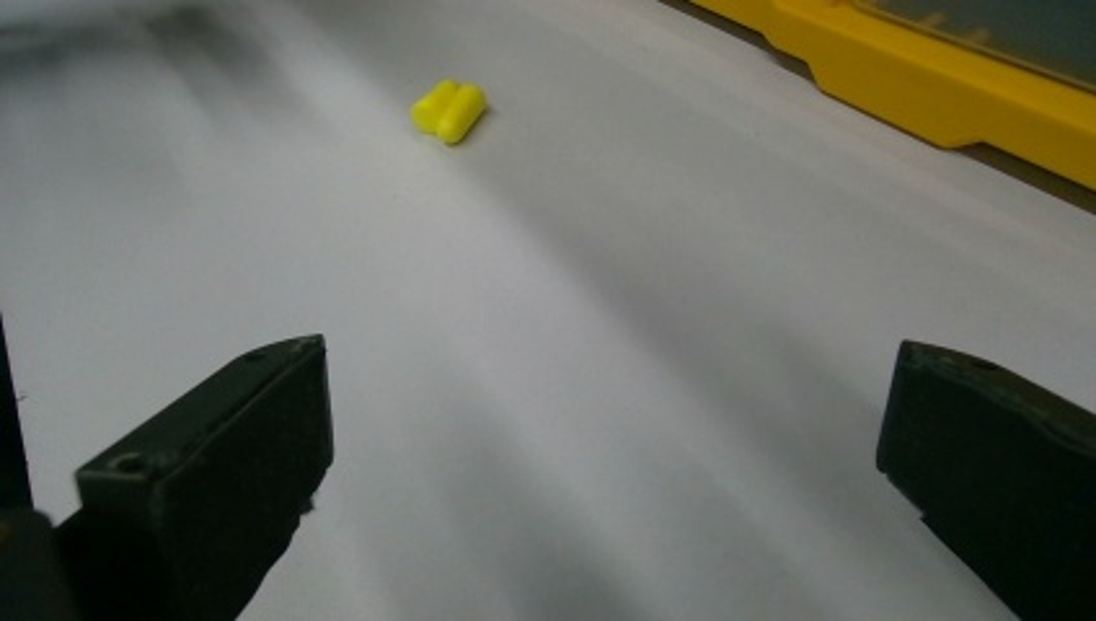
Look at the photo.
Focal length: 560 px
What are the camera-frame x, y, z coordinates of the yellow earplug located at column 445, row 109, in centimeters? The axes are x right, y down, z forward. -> (-3.9, -7.7, 21.6)
